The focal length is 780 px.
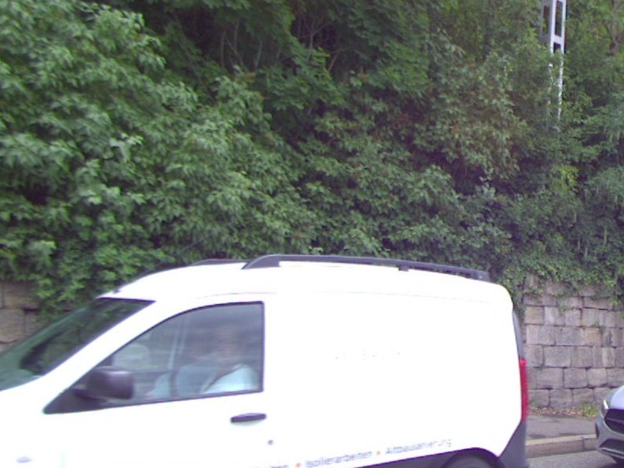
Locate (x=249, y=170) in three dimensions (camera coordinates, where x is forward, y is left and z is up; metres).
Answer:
(9.04, 0.64, 0.65)

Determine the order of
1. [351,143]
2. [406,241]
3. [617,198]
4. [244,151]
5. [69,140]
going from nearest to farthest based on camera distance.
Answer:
[69,140] → [244,151] → [351,143] → [406,241] → [617,198]

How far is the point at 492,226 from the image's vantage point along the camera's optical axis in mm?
10045

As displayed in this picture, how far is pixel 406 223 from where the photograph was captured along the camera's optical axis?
383 inches

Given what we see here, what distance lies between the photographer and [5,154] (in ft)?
23.6

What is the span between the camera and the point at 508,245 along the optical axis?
10.8 m

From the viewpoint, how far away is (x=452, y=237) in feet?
32.6

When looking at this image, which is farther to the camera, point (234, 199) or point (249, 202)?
point (249, 202)

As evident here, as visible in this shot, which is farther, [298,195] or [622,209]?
[622,209]

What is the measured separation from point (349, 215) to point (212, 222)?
6.36 ft

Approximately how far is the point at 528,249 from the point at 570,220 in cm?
105

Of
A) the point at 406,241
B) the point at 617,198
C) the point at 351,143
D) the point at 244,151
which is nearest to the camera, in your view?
the point at 244,151

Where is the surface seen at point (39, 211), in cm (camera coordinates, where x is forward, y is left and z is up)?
(756, 233, 15)

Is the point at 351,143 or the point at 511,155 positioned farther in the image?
the point at 511,155

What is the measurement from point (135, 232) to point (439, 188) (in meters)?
4.05

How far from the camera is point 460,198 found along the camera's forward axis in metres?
10.8

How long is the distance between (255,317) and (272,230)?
3.68 m

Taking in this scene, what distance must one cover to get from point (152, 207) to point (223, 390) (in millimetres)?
4016

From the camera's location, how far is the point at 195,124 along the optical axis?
810 centimetres

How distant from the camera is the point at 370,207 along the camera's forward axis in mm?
9891

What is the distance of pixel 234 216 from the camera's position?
8621 millimetres

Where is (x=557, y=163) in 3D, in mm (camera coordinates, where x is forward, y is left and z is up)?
(10988, -3515, 1007)

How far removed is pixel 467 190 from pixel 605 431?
5539 mm
